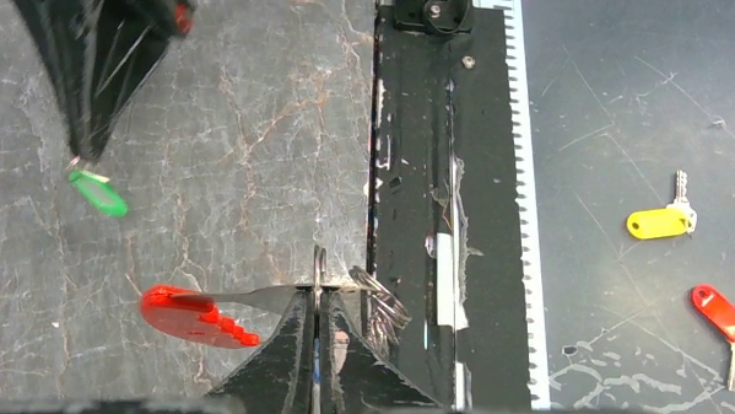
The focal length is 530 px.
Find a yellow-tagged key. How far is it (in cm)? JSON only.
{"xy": [660, 222], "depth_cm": 41.1}
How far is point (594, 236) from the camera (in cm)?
40.8
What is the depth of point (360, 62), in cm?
44.7
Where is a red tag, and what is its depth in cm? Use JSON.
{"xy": [183, 317], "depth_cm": 17.4}
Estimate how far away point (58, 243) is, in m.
0.377
